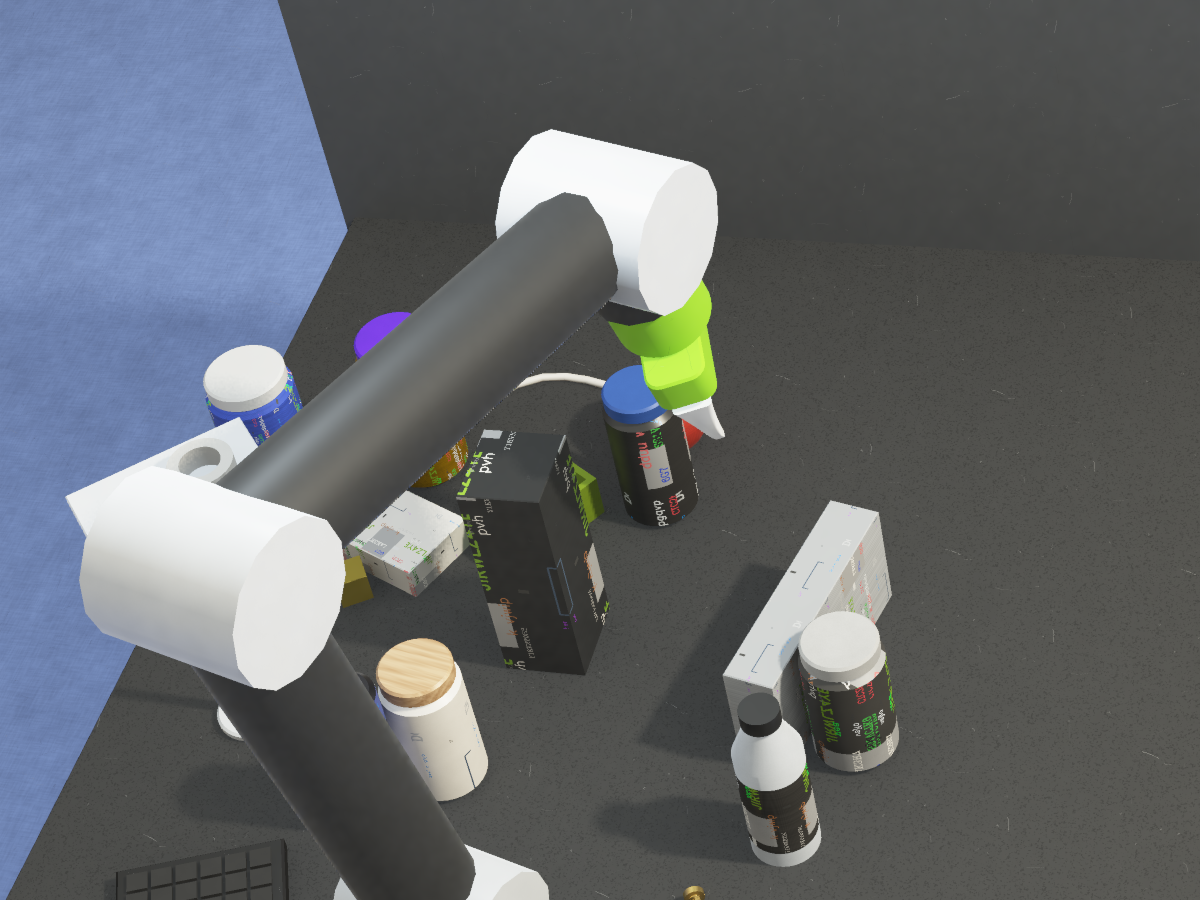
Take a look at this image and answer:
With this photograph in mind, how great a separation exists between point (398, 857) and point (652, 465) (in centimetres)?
54.5

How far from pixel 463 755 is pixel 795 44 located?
68.4cm

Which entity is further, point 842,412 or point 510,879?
point 842,412

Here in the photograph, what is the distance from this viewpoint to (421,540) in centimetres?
243.9

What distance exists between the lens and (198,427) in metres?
3.58

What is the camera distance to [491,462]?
88.51 inches

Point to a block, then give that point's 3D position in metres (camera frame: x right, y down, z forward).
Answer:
[355, 583], at (-0.198, 0.108, 2.427)

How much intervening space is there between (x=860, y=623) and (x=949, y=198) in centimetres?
55.1

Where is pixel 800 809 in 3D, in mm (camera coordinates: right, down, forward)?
(143, 256, 2136)

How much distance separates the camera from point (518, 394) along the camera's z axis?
2.59 meters

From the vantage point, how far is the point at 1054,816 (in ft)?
7.09

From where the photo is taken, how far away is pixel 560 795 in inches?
88.87

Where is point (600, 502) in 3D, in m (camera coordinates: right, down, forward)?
(0.000, 0.043, 2.459)

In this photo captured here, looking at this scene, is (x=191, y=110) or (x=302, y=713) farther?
(x=191, y=110)

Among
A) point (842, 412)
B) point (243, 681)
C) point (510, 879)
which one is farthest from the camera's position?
point (842, 412)

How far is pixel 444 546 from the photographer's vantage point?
2.44 metres

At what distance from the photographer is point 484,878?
6.642 feet

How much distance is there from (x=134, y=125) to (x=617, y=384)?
1.83 metres
